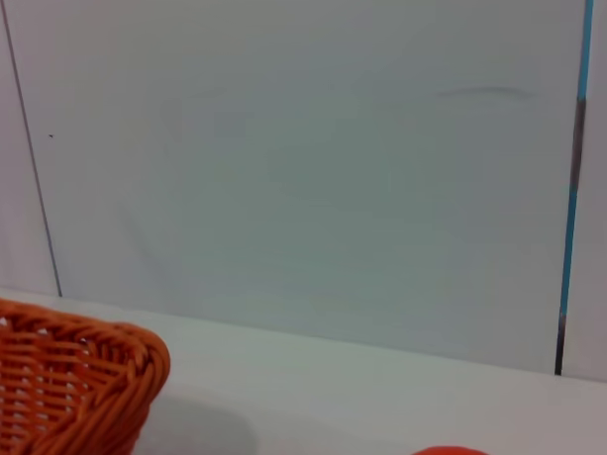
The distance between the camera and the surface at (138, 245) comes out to 63.2 cm.
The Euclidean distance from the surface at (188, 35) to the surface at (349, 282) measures 25.7 cm.
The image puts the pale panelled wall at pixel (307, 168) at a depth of 51.8 cm.
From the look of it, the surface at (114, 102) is 57.3 cm from the camera.
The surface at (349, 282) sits 54.4 cm from the camera.
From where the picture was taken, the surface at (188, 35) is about 51.6 cm away.
